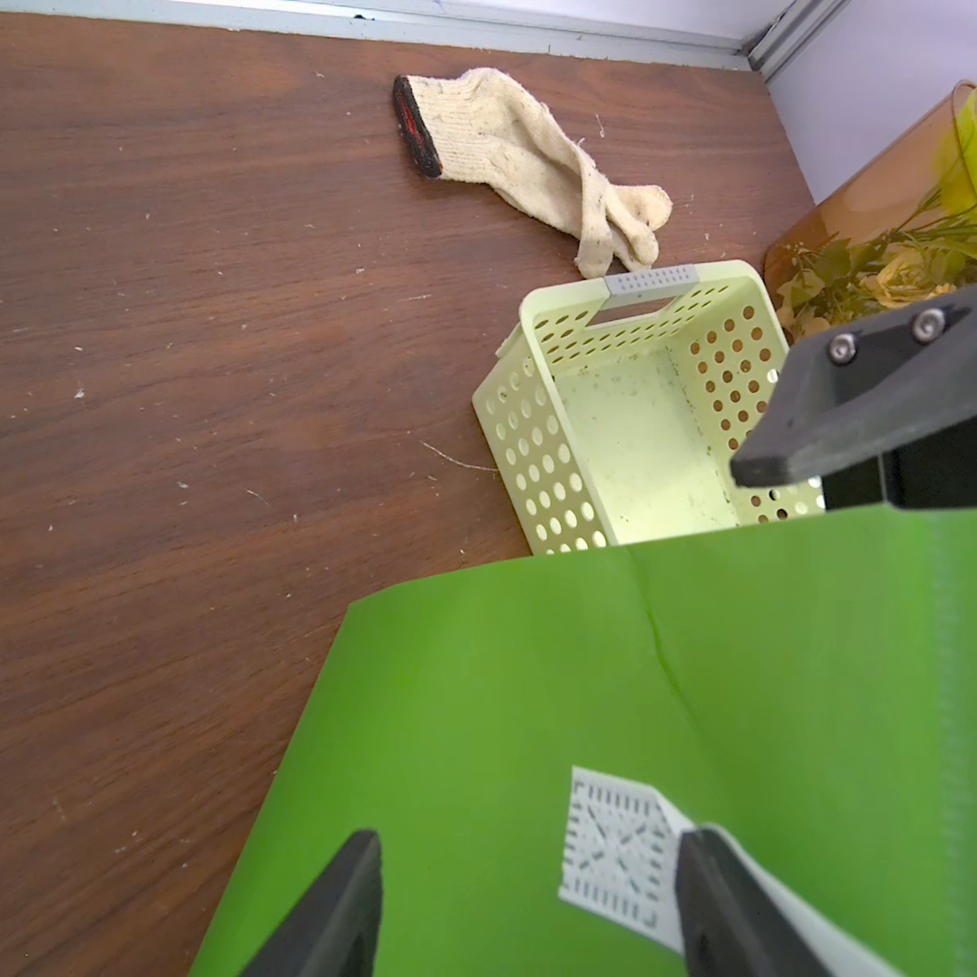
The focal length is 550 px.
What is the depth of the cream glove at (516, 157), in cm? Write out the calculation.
True span ≈ 21.0 cm
Opposite edges: (396, 80), (657, 247)
Span in the image = √((657 - 396)² + (247 - 80)²) = 310 px
Depth = focal length · true span / span in the image = 550 · 21.0 / 310 = 37.3 cm
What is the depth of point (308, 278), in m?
0.303
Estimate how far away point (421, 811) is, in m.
0.150
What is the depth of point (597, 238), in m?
0.391
